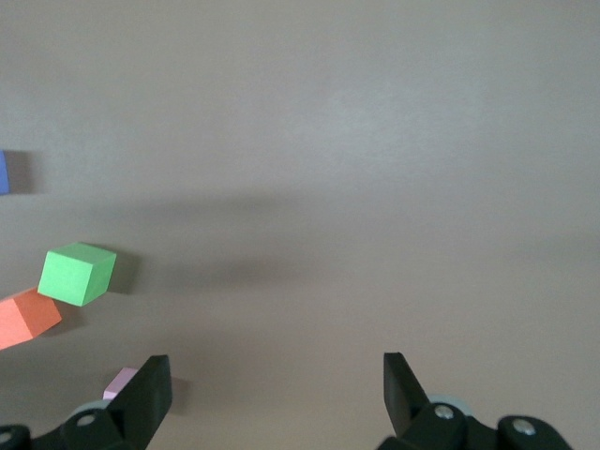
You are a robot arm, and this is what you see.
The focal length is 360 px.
**Need depth of the spot at (247, 98) from the camera. In centimeters, please. A rough figure will do. Answer in JSON.**
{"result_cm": 47}

**Now find how far the spot at (327, 72) is from the spot at (247, 98). In centimeters, please. A rough figure will do. Answer in JSON.**
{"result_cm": 11}

**Estimate, in the real 3D scene, the distance from the spot at (247, 141) to the spot at (270, 20). In centimeters, please. A rough figure will do. Answer in JSON.**
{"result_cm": 15}

**How far away from the viewer does the spot at (63, 97) sit in centimeters? A rough figure will do. Answer in JSON.**
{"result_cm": 48}

